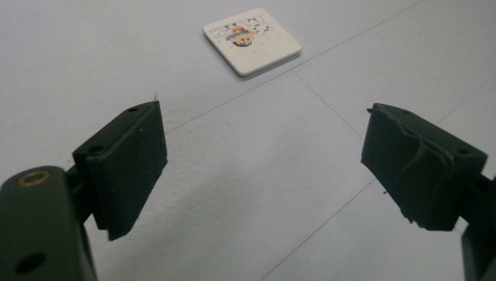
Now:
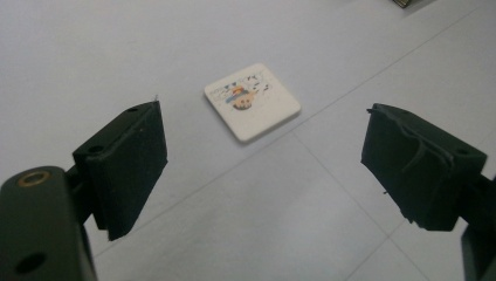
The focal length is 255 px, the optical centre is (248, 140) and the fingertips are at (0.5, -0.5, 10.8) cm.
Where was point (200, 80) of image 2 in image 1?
[199, 21]
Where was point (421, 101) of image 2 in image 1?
[421, 50]
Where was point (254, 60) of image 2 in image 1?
[254, 5]
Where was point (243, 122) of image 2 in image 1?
[243, 58]
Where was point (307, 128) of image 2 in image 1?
[307, 67]
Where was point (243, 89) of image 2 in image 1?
[243, 29]
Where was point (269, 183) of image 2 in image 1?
[270, 114]
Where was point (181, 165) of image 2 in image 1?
[179, 95]
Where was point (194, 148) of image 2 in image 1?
[193, 80]
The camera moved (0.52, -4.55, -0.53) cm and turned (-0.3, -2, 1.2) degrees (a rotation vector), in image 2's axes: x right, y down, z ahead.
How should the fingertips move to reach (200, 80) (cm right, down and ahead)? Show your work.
Match in image 1: (199, 21)
Lens distortion: small
With the camera's turn undone = (199, 21) rotated by (0.3, 2, -1.2) degrees = (206, 21)
Shift in y = 21 - 80 = -59 px
Pixels from centre = 21 - 140 = -119 px
Depth = (focal length * move down - pixels from centre * move ahead) / shift = (255 * (-4.55) - (-119) * (-0.53)) / (-59) = (-1160.25 - 63.07) / (-59) = -1223.32 / (-59) = 20.7 cm
Right of the camera = (x - centre x) * depth / focal length = (200 - 248) * 20.7 / 255 = -3.9 cm
Down from the camera = (y - centre y) * depth / focal length = (80 - 140) * 20.7 / 255 = -4.9 cm
Offset = (right, down, depth) - fingertips = (-3.9, -4.9, 20.7) - (0.5, -0.5, 10.8) = (-4.4, -4.4, 9.9) cm
Between the fingers? no
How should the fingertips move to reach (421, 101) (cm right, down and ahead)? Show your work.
Match in image 1: (421, 50)
Lens distortion: small
With the camera's turn undone = (421, 50) rotated by (0.3, 2, -1.2) degrees = (433, 42)
Shift in y = 42 - 101 = -59 px
Pixels from centre = 42 - 140 = -98 px
Depth = (focal length * move down - pixels from centre * move ahead) / shift = (255 * (-4.55) - (-98) * (-0.53)) / (-59) = (-1160.25 - 51.94) / (-59) = -1212.19 / (-59) = 20.5 cm
Right of the camera ~ 14.1 cm
Down from the camera ~ -3.2 cm
Offset = (right, down, depth) - fingertips = (14.1, -3.2, 20.5) - (0.5, -0.5, 10.8) = (13.6, -2.7, 9.7) cm
Between the fingers? no
